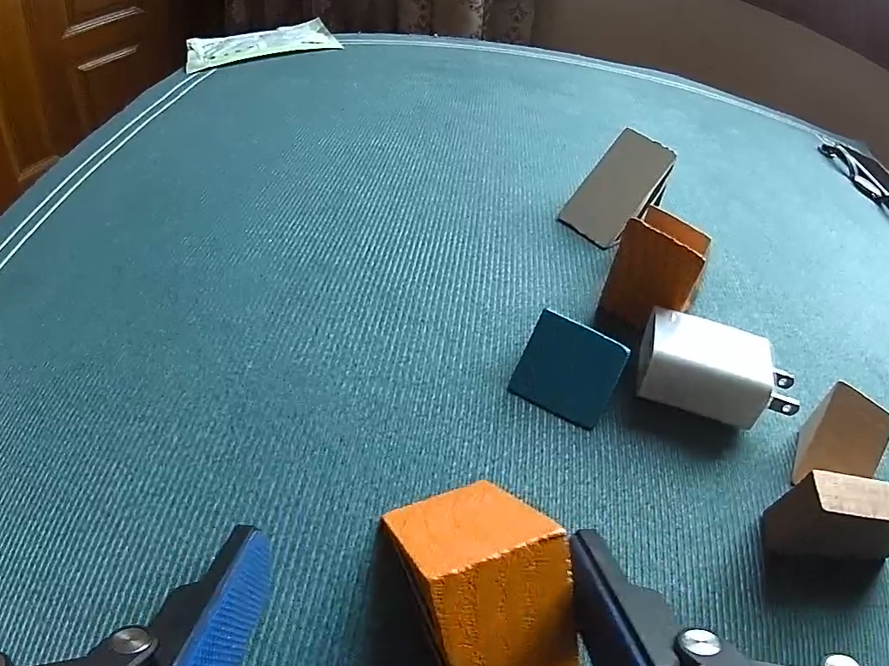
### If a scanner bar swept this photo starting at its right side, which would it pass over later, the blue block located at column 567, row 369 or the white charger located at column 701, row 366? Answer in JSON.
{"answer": "the blue block"}

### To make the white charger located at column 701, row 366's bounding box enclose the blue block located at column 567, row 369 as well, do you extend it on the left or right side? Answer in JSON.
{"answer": "left"}

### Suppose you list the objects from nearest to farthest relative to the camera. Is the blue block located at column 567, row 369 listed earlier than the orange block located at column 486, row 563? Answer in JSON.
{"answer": "no"}

